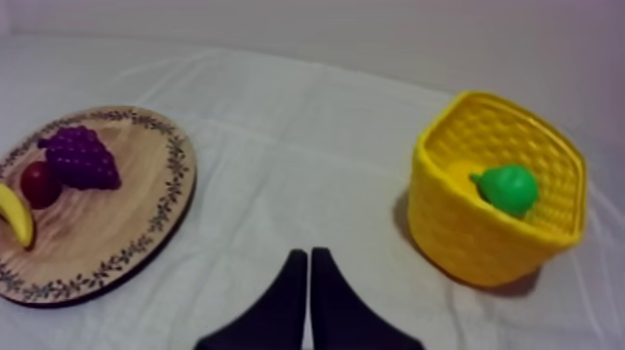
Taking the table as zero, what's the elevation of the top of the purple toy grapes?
47 mm.

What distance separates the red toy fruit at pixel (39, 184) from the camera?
300 mm.

